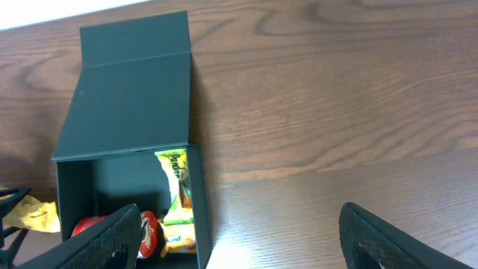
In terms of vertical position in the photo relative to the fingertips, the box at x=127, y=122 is further up.
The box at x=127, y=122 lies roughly 32 cm from the fingertips.
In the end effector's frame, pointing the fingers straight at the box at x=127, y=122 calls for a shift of 17 cm left and 6 cm down.
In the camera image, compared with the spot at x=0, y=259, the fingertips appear higher.
